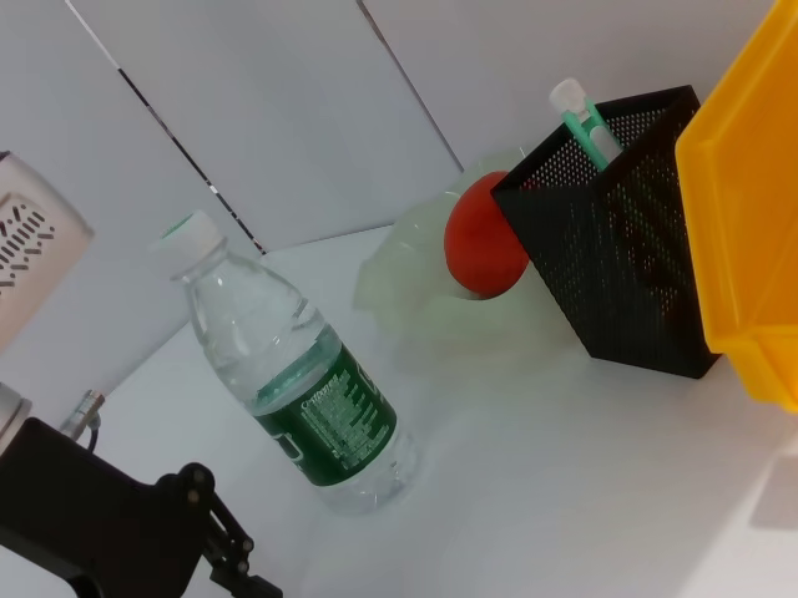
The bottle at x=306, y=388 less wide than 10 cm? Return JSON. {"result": true}
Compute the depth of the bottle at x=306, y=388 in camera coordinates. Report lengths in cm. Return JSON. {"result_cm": 36.7}
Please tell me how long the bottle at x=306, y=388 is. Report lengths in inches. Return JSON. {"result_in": 7.0}
